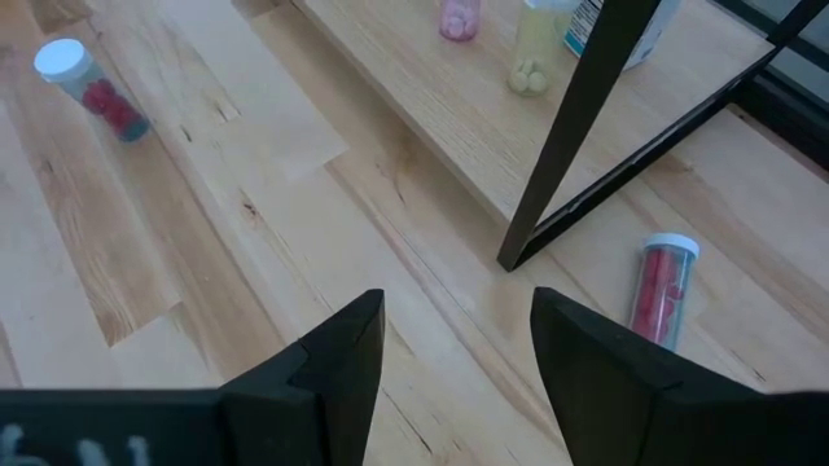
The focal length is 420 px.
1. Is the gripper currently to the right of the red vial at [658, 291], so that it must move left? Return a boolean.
False
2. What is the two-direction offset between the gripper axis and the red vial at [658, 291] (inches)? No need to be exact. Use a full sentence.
It's 4 in right and 2 in down in the gripper's frame.
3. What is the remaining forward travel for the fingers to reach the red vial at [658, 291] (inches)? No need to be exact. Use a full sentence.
For the fingertips to be even with the red vial at [658, 291], the arm must advance 4 in.
